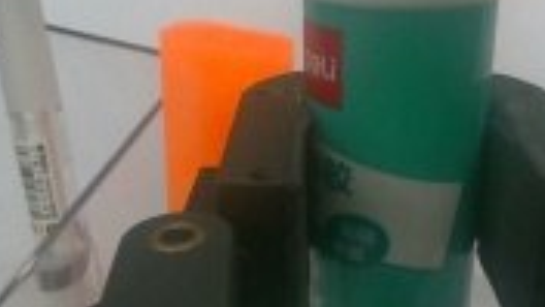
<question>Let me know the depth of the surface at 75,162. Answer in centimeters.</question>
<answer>Roughly 16.8 centimeters</answer>
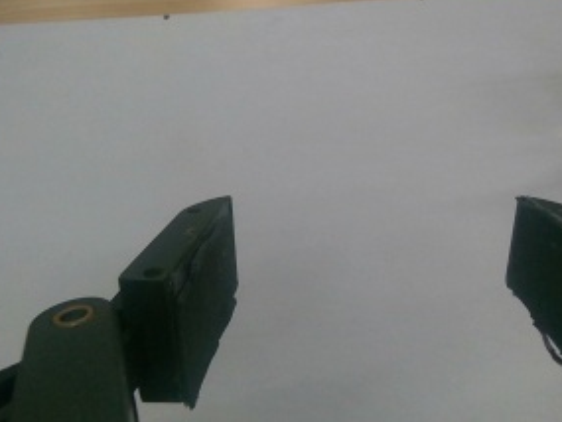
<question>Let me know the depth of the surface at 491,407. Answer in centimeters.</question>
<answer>Roughly 14.3 centimeters</answer>
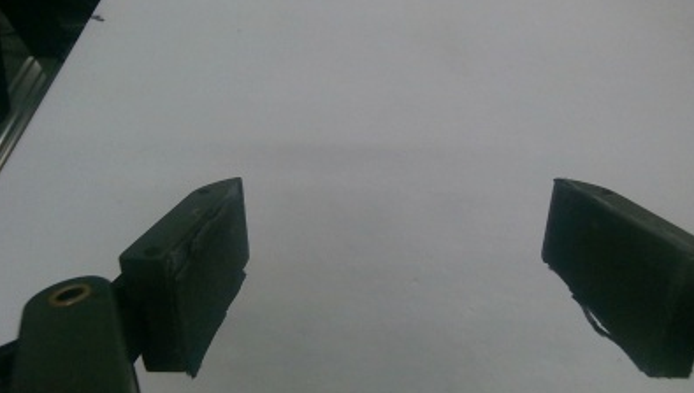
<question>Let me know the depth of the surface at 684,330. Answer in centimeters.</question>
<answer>Roughly 6.6 centimeters</answer>
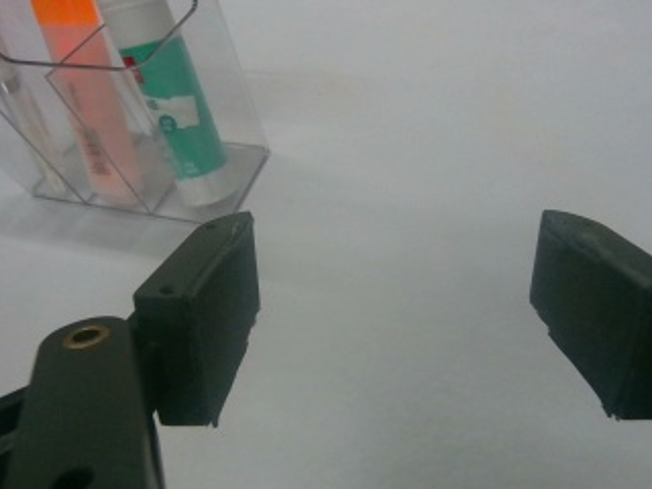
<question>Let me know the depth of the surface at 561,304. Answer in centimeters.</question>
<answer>Roughly 8.7 centimeters</answer>
